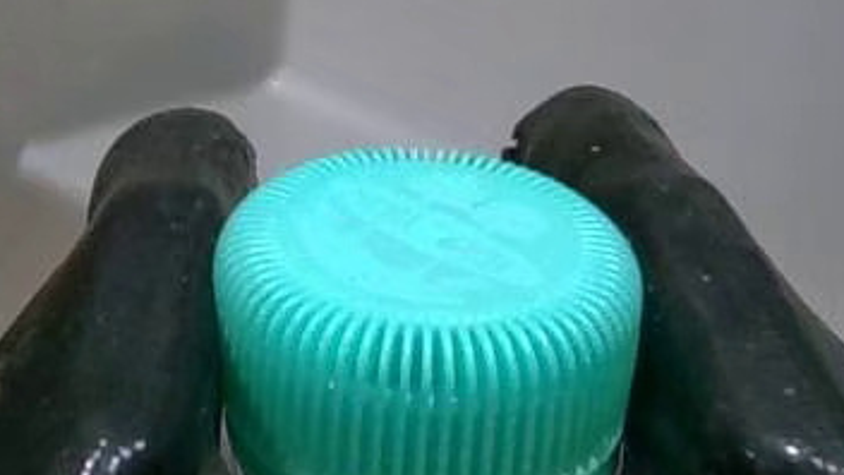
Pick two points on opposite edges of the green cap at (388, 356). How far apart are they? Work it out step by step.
Actual span ≈ 2.8 cm
Edge pixels: (224, 356), (634, 356)
Span in the image = 634 - 224 = 410 px
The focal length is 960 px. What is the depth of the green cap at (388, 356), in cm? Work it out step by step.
Depth = focal length × actual span / span in the image = 960 × 2.8 / 410 = 6.6 cm
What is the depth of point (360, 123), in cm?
27.4
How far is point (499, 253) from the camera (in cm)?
6.8
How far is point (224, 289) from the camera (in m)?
0.068
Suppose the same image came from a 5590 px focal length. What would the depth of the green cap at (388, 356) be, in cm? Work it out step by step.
Depth = focal length × actual span / span in the image = 5590 × 2.8 / 410 = 38.2 cm
